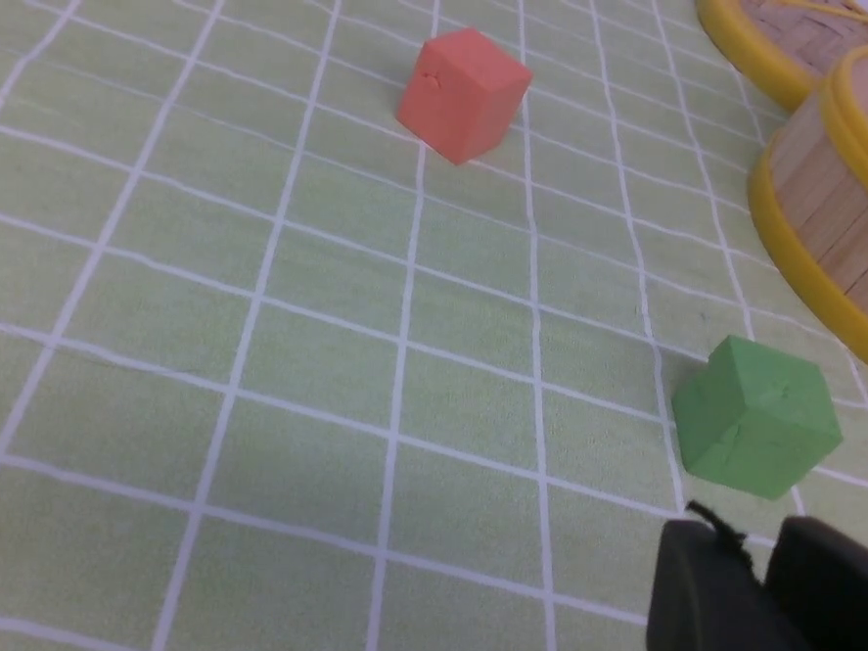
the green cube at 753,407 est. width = 5.3 centimetres.
